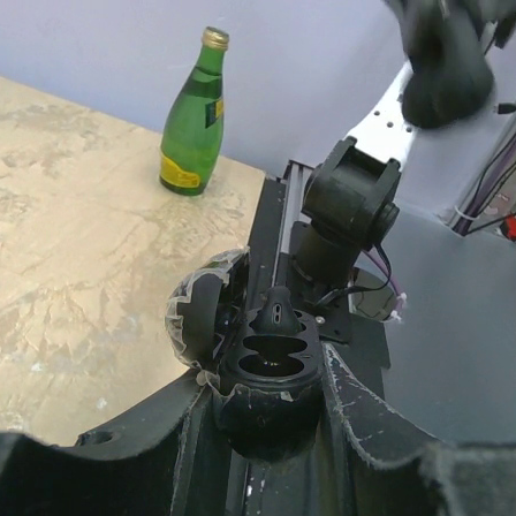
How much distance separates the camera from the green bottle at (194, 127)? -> 0.504 meters
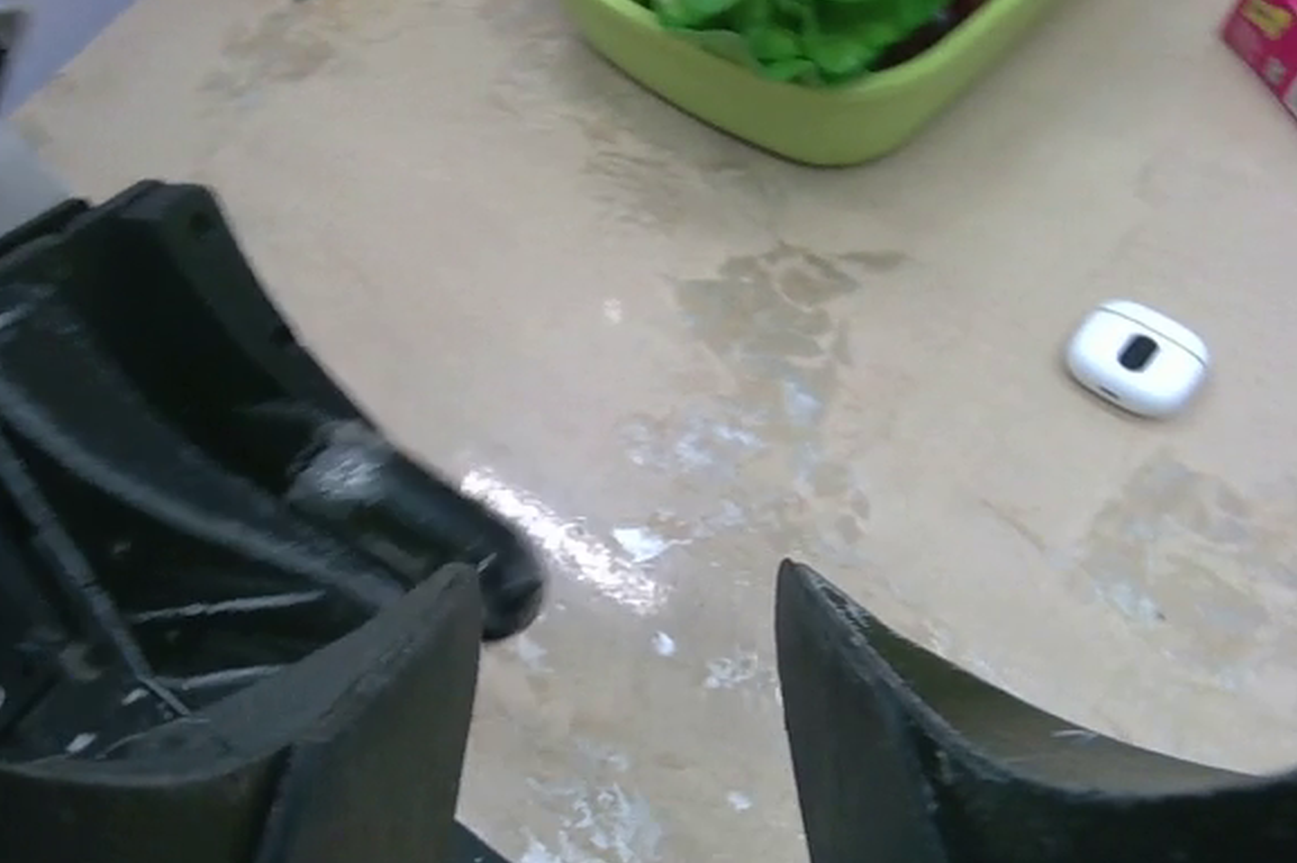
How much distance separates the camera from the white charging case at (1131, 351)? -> 0.380 meters
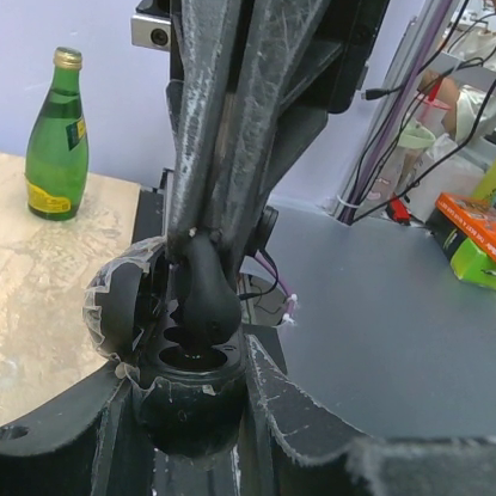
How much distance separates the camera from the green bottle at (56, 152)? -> 0.503 meters
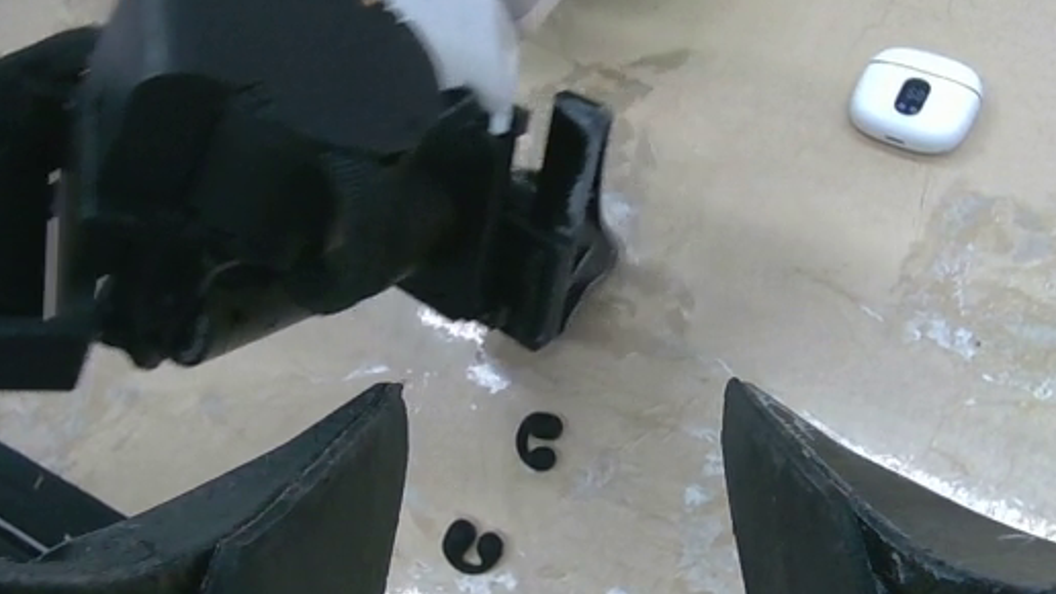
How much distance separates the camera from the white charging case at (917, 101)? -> 0.357 meters
